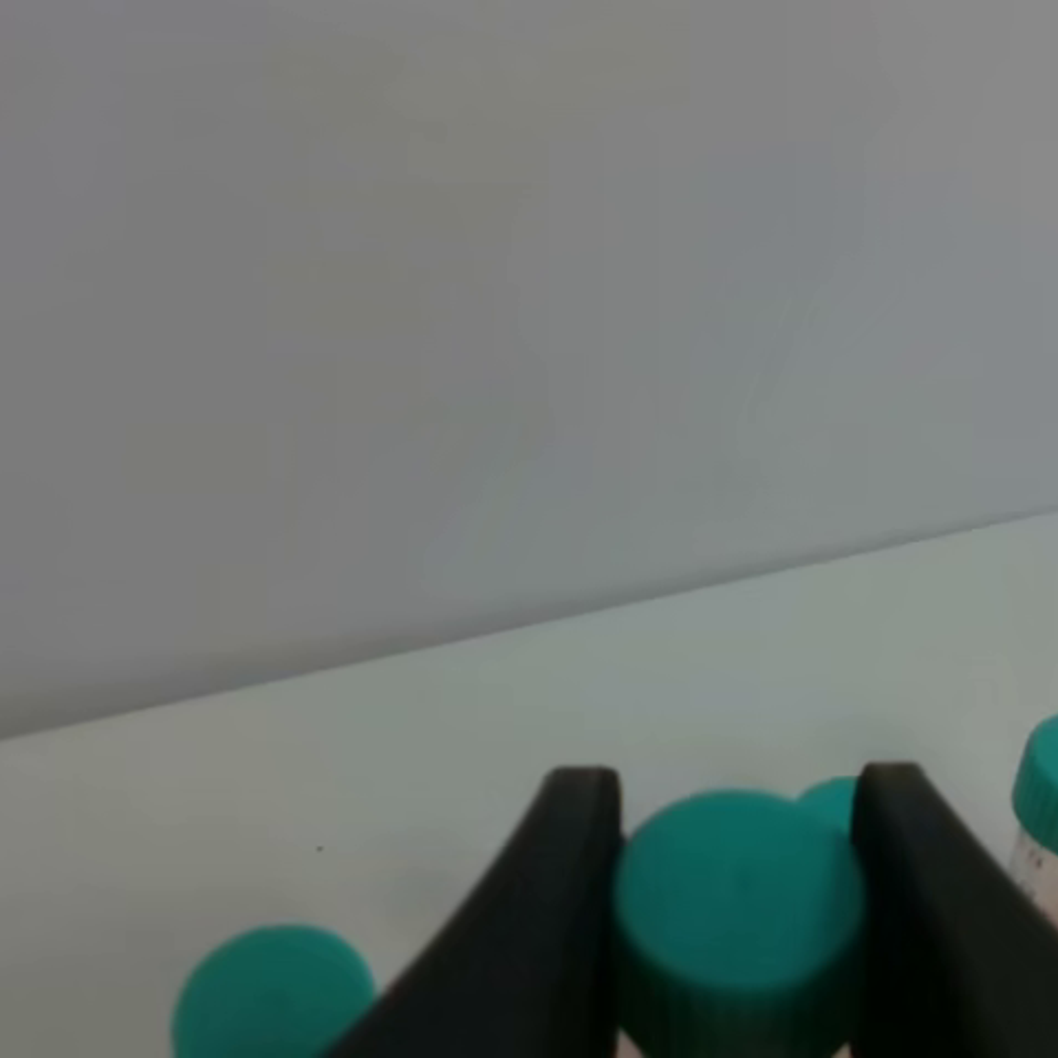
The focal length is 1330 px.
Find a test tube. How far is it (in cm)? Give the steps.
Position in the image: (737, 920)
Opposite edges: (616, 923), (862, 923)
Apparent span = 862 - 616 = 246 px
True span ~ 1.9 cm
Depth = focal length * true span / apparent span = 1330 * 1.9 / 246 = 10.3 cm
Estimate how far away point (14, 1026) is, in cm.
26.7
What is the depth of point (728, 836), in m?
0.108
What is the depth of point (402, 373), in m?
0.339
